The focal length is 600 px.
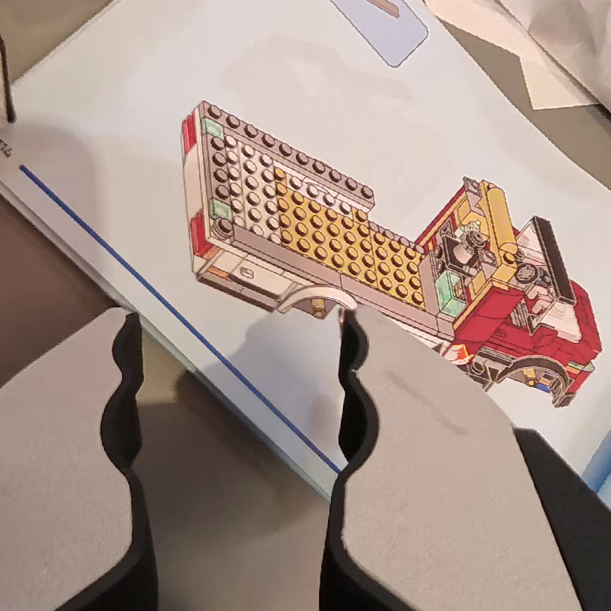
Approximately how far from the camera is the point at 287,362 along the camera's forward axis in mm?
157

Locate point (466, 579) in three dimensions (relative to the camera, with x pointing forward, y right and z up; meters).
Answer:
(0.069, 0.018, -0.032)

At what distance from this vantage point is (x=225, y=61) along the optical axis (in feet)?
0.544

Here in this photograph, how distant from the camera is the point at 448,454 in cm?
8.9

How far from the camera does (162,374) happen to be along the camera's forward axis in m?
0.147

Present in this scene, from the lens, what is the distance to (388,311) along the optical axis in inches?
6.71

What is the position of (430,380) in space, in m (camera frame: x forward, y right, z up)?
(0.105, 0.021, -0.013)

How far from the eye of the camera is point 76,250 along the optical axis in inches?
5.63

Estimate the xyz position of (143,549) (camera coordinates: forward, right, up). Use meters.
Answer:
(0.071, -0.020, -0.030)

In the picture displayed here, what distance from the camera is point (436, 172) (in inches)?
7.26

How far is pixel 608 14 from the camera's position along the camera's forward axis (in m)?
0.180

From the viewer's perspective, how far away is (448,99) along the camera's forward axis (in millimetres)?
190
